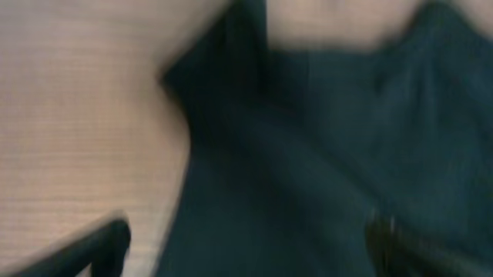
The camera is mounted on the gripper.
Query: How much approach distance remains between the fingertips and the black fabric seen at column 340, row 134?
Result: 16.1 centimeters
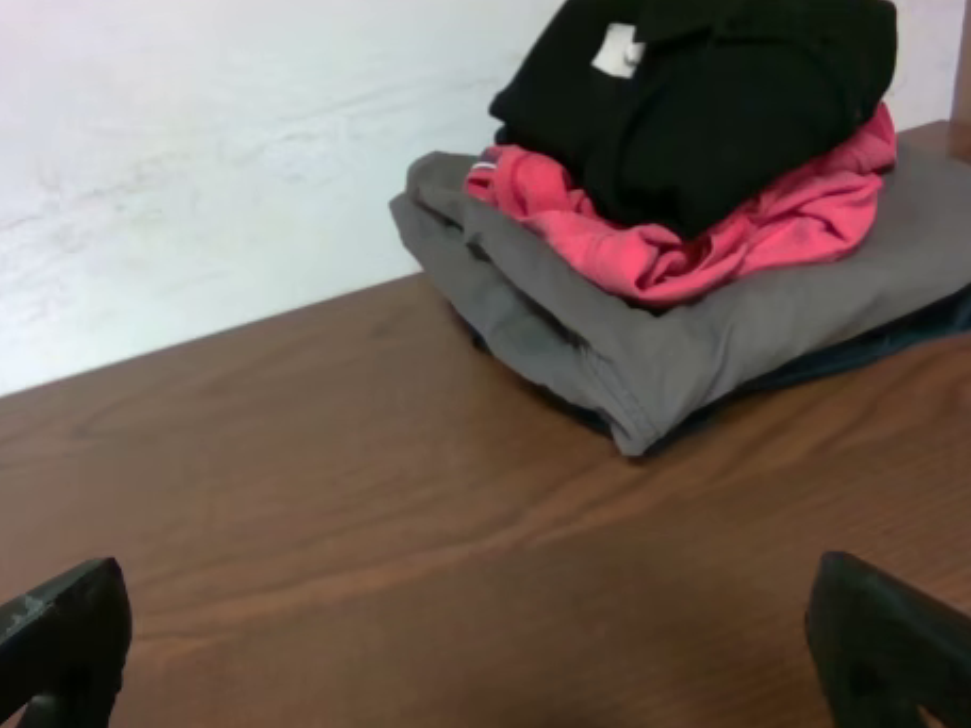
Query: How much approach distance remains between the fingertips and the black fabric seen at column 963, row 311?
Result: 28.2 centimeters
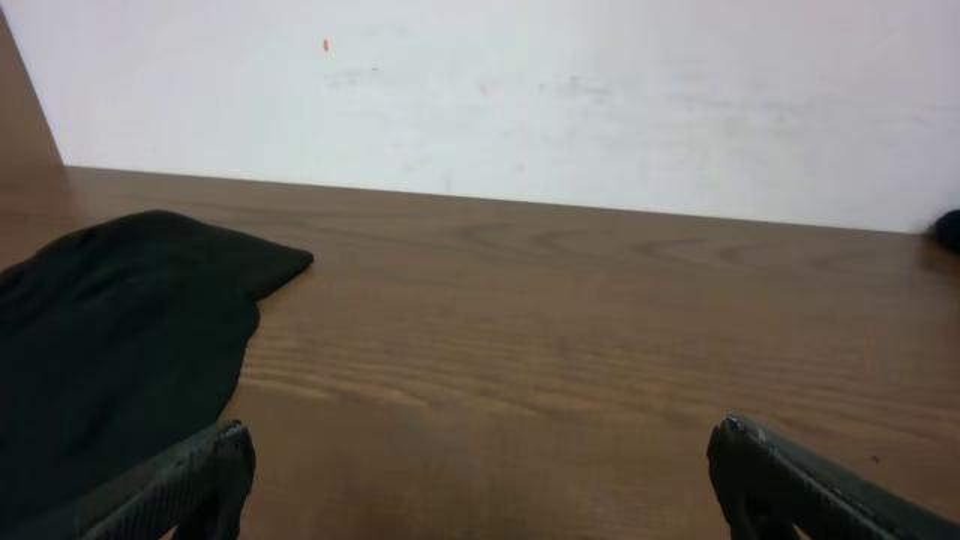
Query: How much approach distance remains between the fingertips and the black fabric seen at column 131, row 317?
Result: 24.1 centimeters
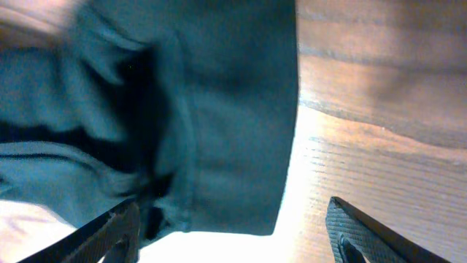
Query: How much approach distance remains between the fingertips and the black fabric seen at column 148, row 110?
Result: 6.9 centimeters
